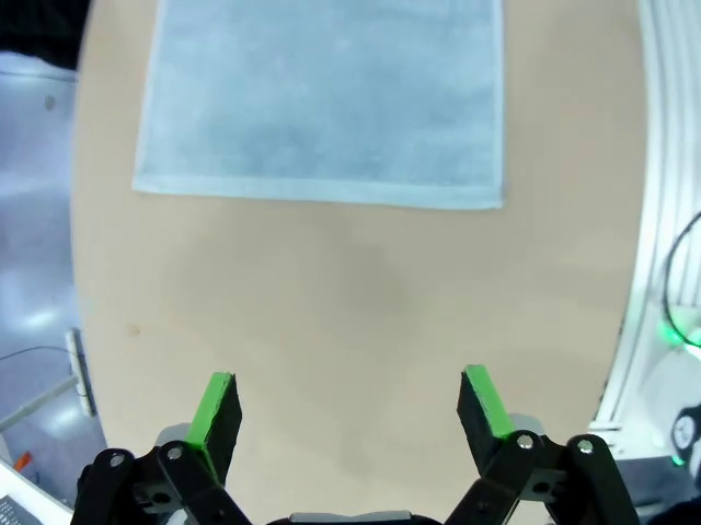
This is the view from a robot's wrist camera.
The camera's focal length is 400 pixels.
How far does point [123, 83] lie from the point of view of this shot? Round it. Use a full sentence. The distance from the camera to point [123, 83] is 14 in.
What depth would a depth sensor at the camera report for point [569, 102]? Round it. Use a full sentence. From the lens, point [569, 102] is about 11 in away.
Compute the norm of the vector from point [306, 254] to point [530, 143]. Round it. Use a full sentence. Going straight from point [306, 254] to point [530, 143] covers 8 in.
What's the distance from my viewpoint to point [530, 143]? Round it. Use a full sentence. From the viewpoint of this photo, point [530, 143] is 11 in away.
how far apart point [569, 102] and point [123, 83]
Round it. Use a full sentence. The straight-line distance between point [569, 102] and point [123, 83] is 17 in.
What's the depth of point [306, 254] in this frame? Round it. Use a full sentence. The z-distance from the camera to point [306, 254] is 13 in.
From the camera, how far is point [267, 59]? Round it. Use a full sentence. The distance between the lens and point [267, 59] is 12 in.
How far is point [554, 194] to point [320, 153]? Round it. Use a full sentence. The straight-line distance between point [554, 194] and point [320, 153] is 8 in.
